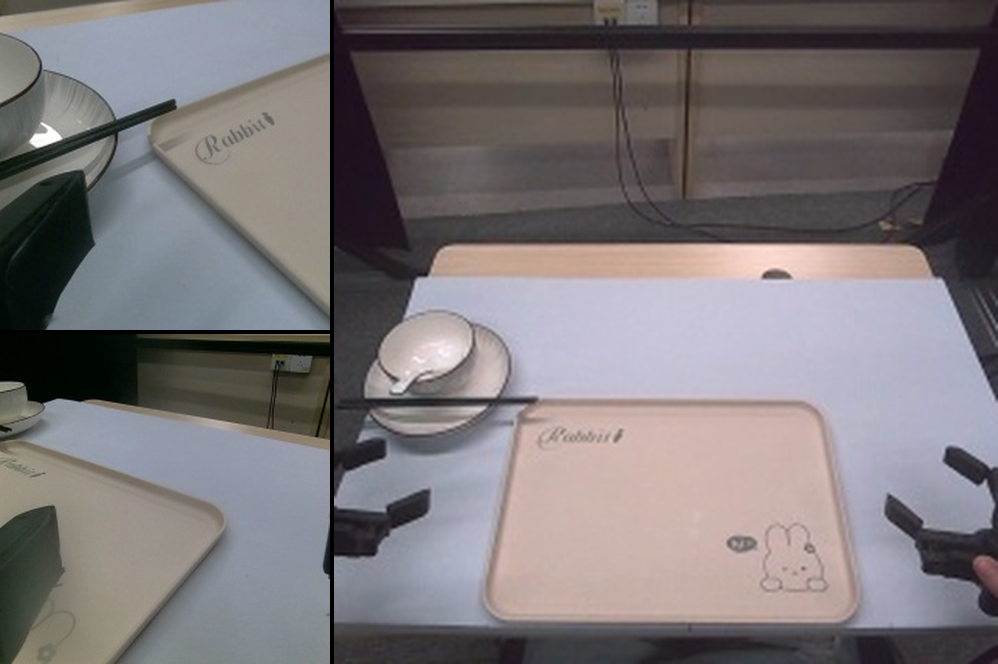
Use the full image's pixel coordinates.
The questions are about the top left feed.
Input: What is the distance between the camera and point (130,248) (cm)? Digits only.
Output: 21
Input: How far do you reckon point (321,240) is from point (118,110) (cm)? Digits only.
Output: 20
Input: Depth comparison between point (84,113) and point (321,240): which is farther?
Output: point (84,113)
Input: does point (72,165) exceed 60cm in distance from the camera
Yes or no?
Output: no
